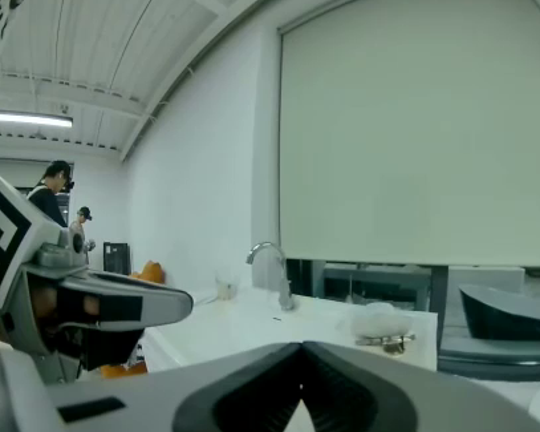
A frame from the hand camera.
Operator: Camera distance of the spot at (132,218)?
Robot: 9.1 ft
Operator: Does the spot at (329,164) or the spot at (323,290) sit farther from the camera?
Robot: the spot at (323,290)
Operator: Depth of the spot at (303,130) from the viewer?
Robot: 3.3 ft
Operator: how far apart the spot at (161,274) and the spot at (303,130)
Robot: 5.4 ft
